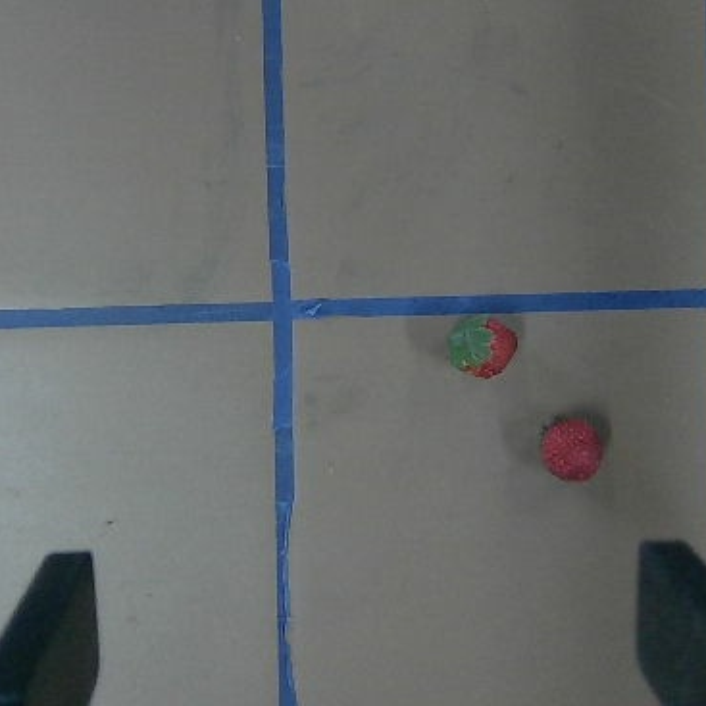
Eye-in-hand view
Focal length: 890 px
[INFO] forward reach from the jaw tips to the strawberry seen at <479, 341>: 28 cm
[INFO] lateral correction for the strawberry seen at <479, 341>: Right: 8 cm
